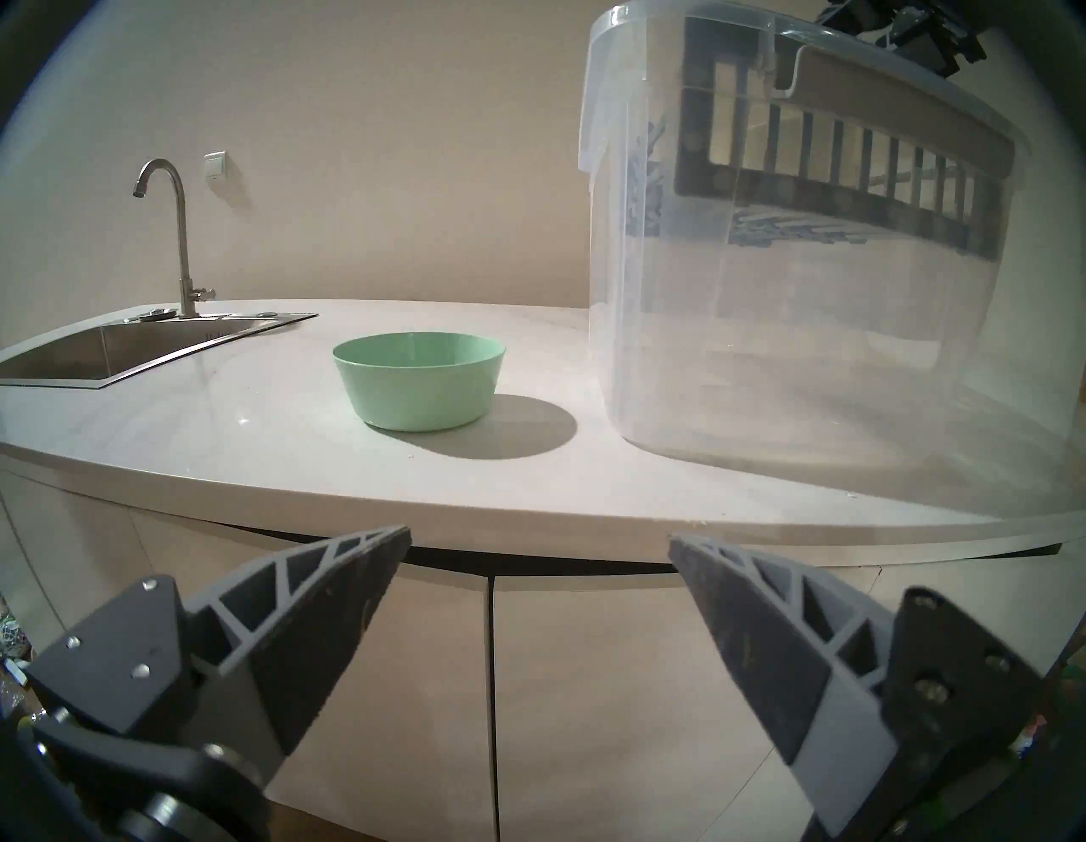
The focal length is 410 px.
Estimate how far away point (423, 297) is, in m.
1.164
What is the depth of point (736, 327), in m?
0.213
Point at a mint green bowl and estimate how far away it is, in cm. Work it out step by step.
Position in the image: (419, 378)
Edge pixels: (342, 382), (497, 382)
Apparent span = 497 - 342 = 155 px
Physical span ≈ 9.8 cm
Depth = focal length * physical span / apparent span = 410 * 9.8 / 155 = 25.9 cm
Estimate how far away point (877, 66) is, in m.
0.136
